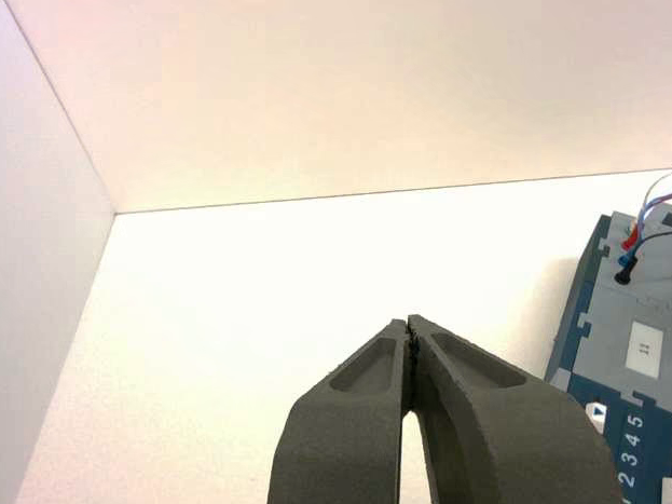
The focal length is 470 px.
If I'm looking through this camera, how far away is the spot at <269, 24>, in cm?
46.3cm
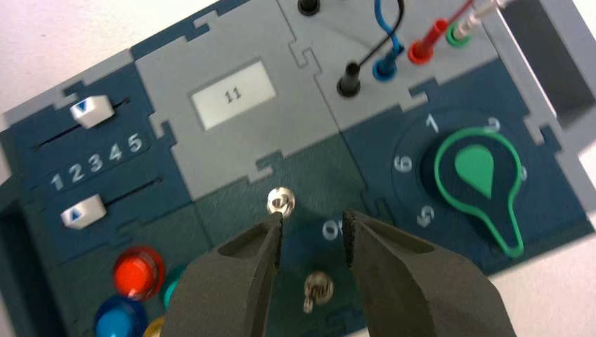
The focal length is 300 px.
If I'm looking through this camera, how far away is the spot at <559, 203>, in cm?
16.1cm
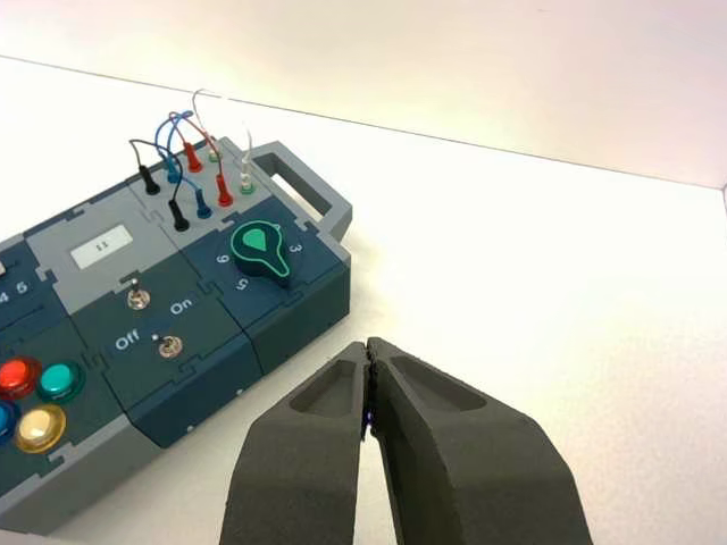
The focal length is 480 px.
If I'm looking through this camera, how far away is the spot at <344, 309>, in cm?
44.4cm
